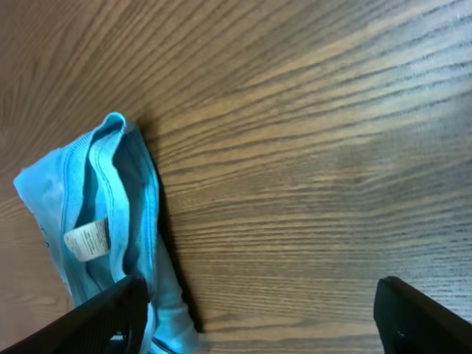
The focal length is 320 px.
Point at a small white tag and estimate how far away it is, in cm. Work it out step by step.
Location: (88, 237)
Opposite edges: (83, 225), (95, 256)
Apparent size = √((95 − 83)² + (256 − 225)²) = 33 px
Physical size ≈ 2.7 cm
Distance from the camera = focal length × physical size ÷ apparent size = 320 × 2.7 ÷ 33 = 26.2 cm
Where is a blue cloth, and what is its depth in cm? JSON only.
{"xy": [89, 183], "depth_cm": 25.3}
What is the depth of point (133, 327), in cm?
8.5
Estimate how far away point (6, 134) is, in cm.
43.2
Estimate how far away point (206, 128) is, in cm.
22.9
